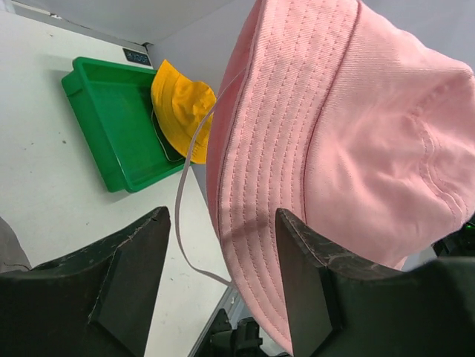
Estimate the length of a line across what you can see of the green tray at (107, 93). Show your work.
Actual size ≈ 24.6 cm
Edges: (101, 61), (154, 182)
Size in the image = √((154 - 101)² + (182 - 61)²) = 132 px
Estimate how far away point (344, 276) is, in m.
0.062
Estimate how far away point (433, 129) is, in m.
0.194
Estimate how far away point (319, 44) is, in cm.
14.5
